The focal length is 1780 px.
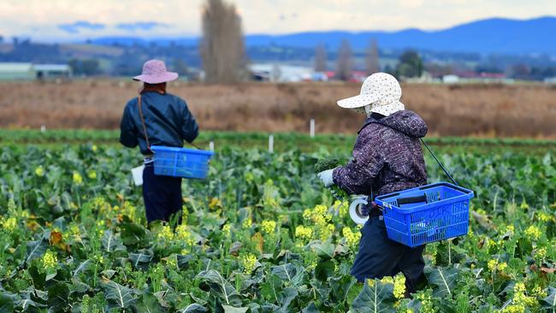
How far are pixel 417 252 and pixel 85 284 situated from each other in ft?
7.88

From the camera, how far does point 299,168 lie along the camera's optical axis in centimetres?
2817

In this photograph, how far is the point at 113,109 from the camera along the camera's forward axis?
221 feet

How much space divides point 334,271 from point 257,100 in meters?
53.4

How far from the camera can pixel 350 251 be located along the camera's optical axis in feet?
48.1

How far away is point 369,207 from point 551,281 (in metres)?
1.60

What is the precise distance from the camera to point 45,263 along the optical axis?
13.5 metres

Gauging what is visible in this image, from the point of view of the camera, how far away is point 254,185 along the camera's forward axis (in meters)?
23.7

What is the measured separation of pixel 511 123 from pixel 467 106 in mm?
4869

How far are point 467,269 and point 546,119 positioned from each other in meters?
46.6

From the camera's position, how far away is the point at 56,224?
18.0 m

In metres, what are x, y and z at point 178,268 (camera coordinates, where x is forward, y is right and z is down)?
(13.95, -0.78, 0.88)

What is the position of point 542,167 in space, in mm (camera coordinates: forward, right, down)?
(27297, 4053, 164)

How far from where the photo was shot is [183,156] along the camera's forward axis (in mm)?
16578

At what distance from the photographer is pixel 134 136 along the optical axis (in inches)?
695

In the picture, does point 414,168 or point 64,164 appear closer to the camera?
point 414,168

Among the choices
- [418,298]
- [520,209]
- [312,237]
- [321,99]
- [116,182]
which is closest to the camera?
[418,298]

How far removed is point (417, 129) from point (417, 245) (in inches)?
34.0

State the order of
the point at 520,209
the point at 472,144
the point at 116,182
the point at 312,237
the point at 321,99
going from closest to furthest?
the point at 312,237
the point at 520,209
the point at 116,182
the point at 472,144
the point at 321,99

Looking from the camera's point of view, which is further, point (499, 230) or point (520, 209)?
point (520, 209)

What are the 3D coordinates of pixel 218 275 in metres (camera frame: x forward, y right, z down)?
(12.57, -0.42, 0.84)

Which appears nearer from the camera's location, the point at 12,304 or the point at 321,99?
the point at 12,304

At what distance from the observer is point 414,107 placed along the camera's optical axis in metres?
62.8
